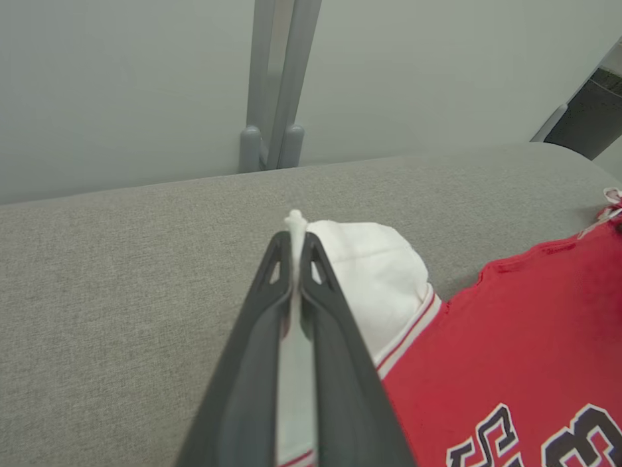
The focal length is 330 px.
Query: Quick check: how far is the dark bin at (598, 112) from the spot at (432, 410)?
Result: Around 128.7 cm, point to point.
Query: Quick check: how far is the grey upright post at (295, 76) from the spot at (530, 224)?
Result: Around 41.5 cm, point to point.
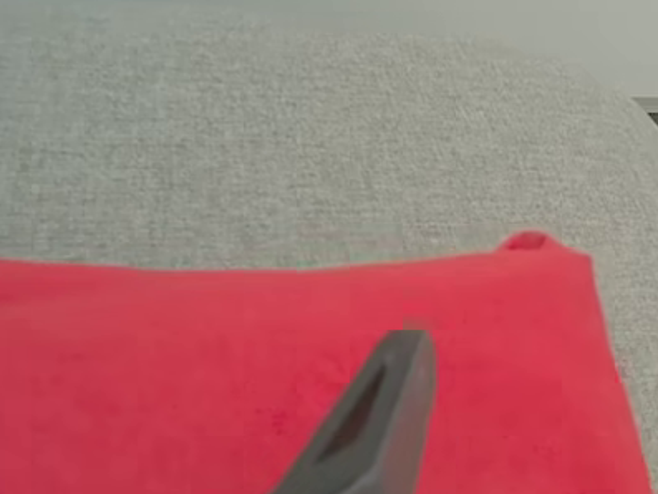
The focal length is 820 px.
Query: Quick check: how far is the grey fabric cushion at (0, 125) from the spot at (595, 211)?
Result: Around 17.8 cm, point to point.
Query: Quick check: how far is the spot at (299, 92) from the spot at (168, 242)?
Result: Around 8.2 cm, point to point.
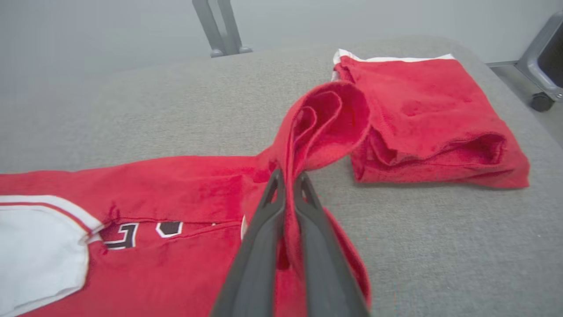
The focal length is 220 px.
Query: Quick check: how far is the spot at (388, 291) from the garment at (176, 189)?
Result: Around 19.5 cm, point to point.
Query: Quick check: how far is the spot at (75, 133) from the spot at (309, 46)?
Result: Around 37.8 cm, point to point.
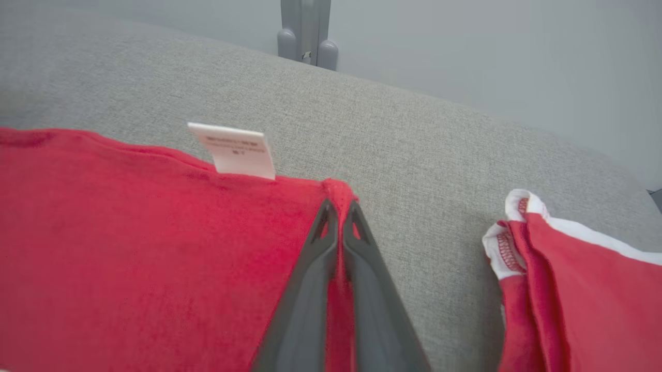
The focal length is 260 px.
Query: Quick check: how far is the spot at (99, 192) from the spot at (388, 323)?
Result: Around 17.8 cm, point to point.
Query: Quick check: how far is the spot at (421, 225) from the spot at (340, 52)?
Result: Around 46.0 cm, point to point.
